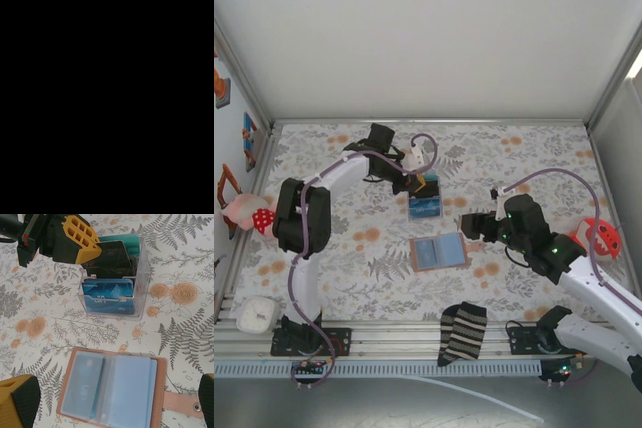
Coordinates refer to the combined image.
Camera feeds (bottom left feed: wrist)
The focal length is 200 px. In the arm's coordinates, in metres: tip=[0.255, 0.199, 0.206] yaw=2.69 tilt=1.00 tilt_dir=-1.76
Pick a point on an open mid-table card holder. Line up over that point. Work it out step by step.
Open mid-table card holder: at (160, 390)
Going straight down, the gripper lands at: (175, 404)
Offset right in the picture ~ -0.018 m
Offset up in the picture ~ 0.018 m
Picture right, in the arm's axes = (cos(yaw), sin(yaw)) = (cos(2.69), sin(2.69)) = (-0.900, 0.436)
Picture up, in the arm's axes = (-sin(yaw), cos(yaw)) = (-0.436, -0.900)
Move = offset right * picture right + offset up * picture up = -0.018 * (-0.900, 0.436) + 0.018 * (-0.436, -0.900) = (0.008, -0.024) m
New position = tip + move = (0.255, 0.199) + (0.008, -0.024) = (0.263, 0.175) m
Distance to move = sqrt(0.008**2 + (-0.024)**2) = 0.025 m
Lined up to begin with (within 0.02 m)? 0.025 >= 0.02, so no
